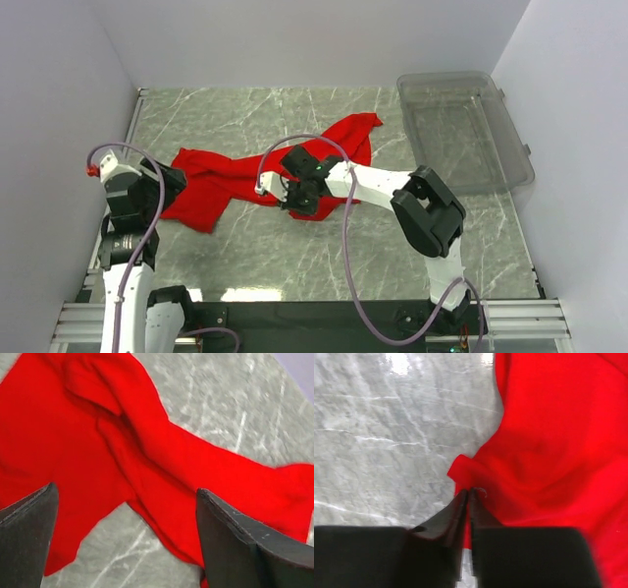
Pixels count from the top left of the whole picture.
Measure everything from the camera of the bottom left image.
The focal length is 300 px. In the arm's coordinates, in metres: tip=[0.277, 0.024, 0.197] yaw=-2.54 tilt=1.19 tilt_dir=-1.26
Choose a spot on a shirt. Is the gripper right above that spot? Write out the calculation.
Shirt: pixel (116, 425)
Spot straight below the gripper: (24, 506)
Offset right in the image ≈ 0.089 m
Offset up in the image ≈ 0.096 m
Image right, in the arm's axes = (cos(yaw), sin(yaw)) = (cos(-2.54), sin(-2.54)) = (-0.824, -0.566)
Image up, in the arm's axes = (-sin(yaw), cos(yaw)) = (0.566, -0.824)
Move = offset right × image right + offset up × image up = 0.089 × (-0.824, -0.566) + 0.096 × (0.566, -0.824) = (-0.019, -0.129) m
Target = tip + move = (0.277, 0.024) + (-0.019, -0.129) = (0.258, -0.105) m
Distance to move = √((-0.019)² + (-0.129)²) = 0.130 m
Lined up (within 0.02 m)? 0.130 ≥ 0.02, so no
